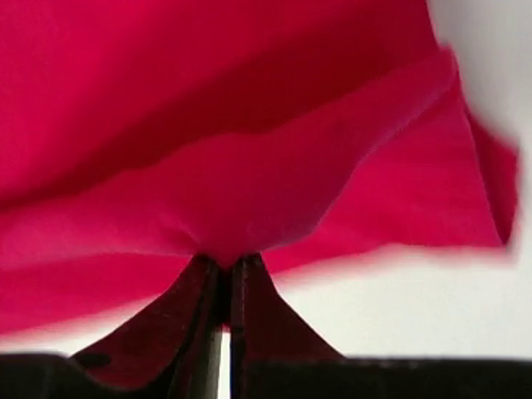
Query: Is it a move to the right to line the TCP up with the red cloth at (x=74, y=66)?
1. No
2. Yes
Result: 1.
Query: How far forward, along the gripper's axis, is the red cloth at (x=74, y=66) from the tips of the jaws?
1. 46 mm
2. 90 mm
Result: 2.
